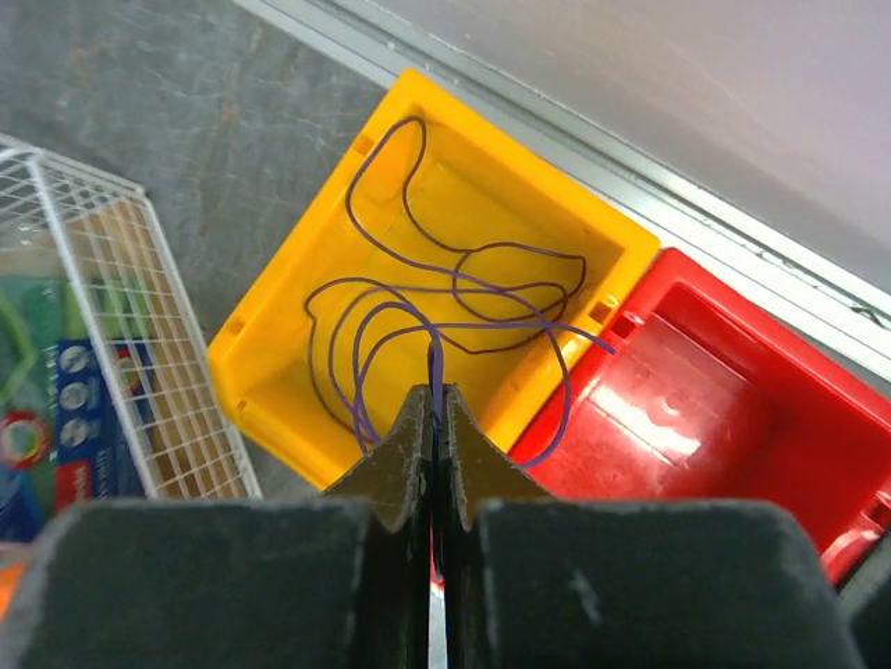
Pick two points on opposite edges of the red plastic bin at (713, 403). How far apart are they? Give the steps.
True span ≈ 11.8 cm
Opposite edges: (589, 353), (865, 549)
Apparent span = √((865 − 589)² + (549 − 353)²) = 339 px
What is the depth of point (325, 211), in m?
0.214
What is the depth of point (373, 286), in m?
0.287
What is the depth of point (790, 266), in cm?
30.9
